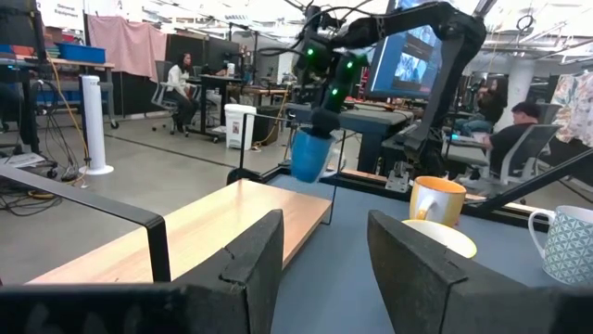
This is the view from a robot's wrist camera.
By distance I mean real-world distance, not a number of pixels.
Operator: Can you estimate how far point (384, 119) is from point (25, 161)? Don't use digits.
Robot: two hundred seventy-six centimetres
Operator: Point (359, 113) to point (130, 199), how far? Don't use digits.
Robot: one hundred ninety-five centimetres
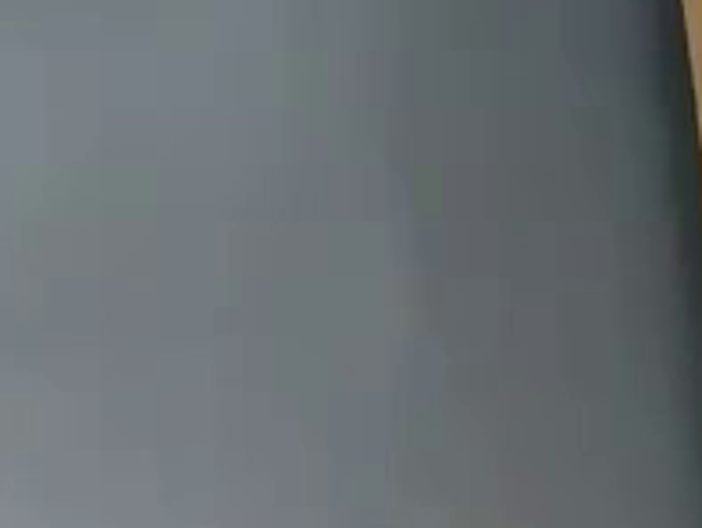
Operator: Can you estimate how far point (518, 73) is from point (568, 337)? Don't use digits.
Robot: seven centimetres
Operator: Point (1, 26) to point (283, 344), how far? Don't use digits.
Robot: ten centimetres
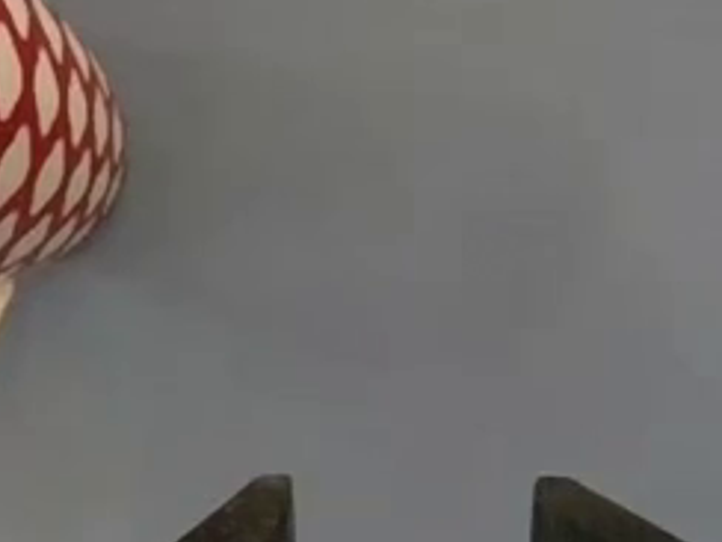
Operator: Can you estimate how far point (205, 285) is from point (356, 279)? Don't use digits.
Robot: four centimetres
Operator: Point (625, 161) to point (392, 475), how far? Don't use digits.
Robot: nine centimetres
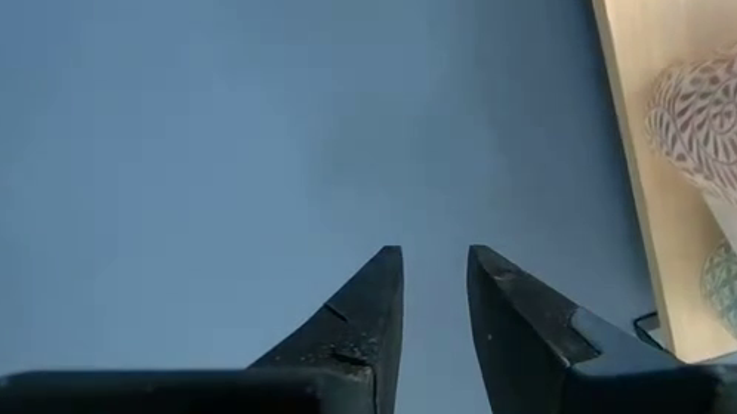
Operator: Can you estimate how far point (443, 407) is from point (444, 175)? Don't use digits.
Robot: sixteen centimetres
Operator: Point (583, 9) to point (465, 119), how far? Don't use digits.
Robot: ten centimetres
